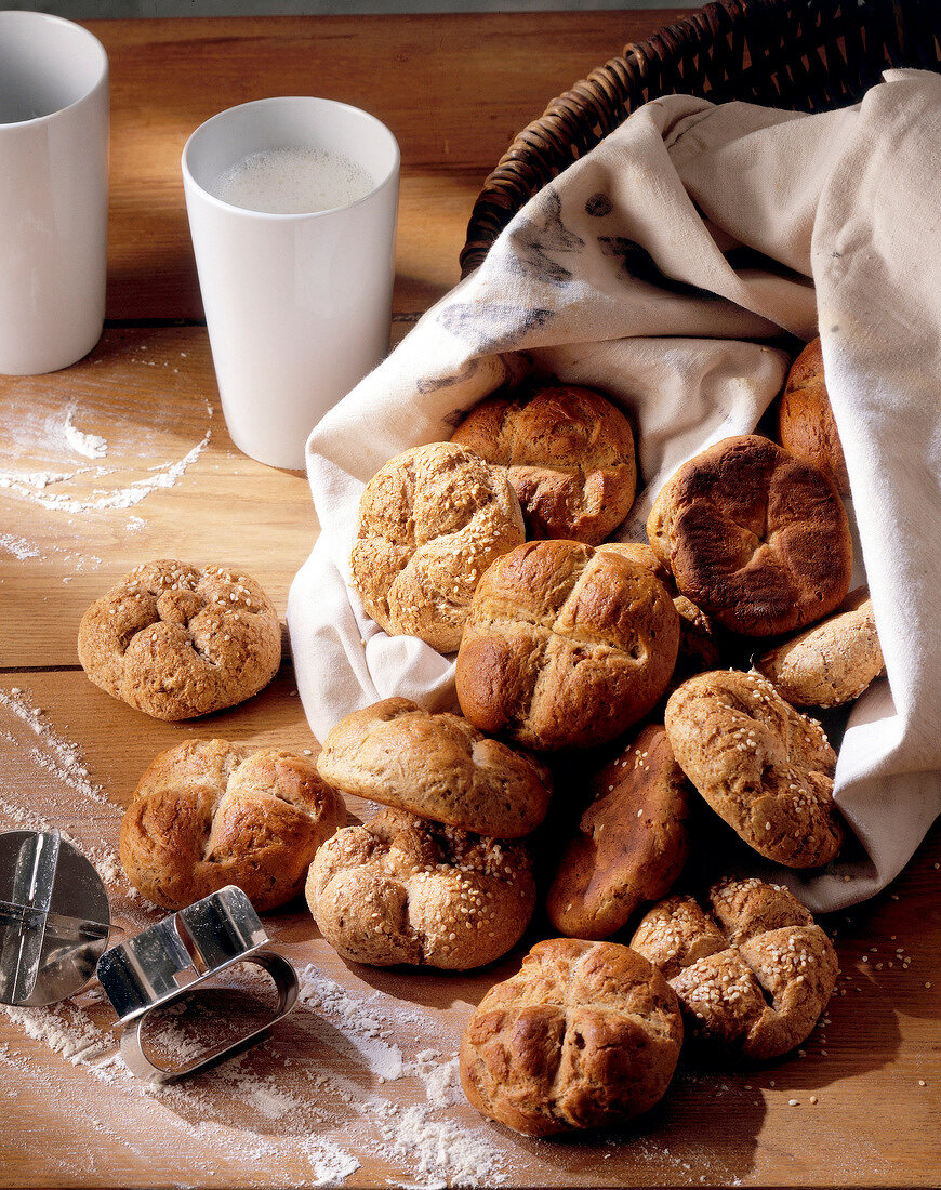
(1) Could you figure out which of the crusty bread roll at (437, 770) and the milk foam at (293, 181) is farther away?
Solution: The milk foam
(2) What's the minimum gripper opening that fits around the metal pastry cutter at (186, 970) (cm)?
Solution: 5.1 cm
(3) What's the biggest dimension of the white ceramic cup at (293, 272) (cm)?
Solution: 13.9 cm
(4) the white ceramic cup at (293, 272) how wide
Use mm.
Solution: 75 mm
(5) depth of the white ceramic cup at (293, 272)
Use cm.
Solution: 67.8 cm
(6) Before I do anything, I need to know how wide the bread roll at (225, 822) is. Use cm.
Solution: 7.4 cm
